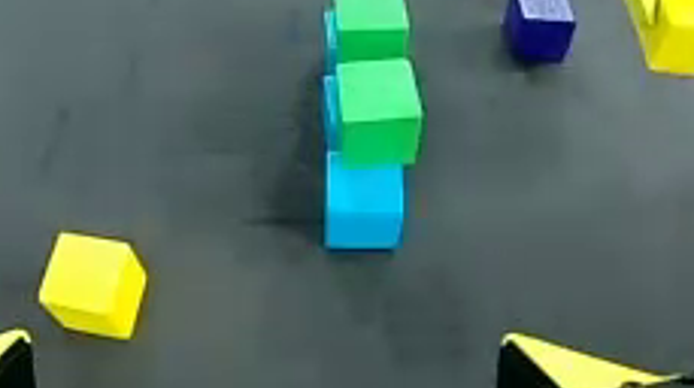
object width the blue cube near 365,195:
3.0 centimeters
